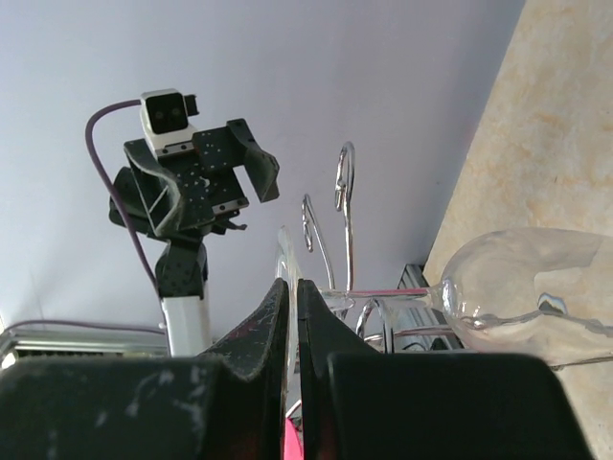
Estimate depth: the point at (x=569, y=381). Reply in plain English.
From the lens, the point at (x=569, y=381) is about 43 cm away.
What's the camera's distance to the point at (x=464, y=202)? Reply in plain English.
Seen from the camera, the point at (x=464, y=202) lies at a depth of 68 cm.
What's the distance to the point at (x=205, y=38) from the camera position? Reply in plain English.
Seen from the camera, the point at (x=205, y=38) lies at a depth of 59 cm.
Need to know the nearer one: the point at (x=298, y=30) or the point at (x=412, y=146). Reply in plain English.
Looking at the point at (x=298, y=30) and the point at (x=412, y=146), the camera sits closer to the point at (x=298, y=30).
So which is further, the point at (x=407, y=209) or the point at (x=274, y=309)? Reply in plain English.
Between the point at (x=407, y=209) and the point at (x=274, y=309), the object deeper in the scene is the point at (x=407, y=209).
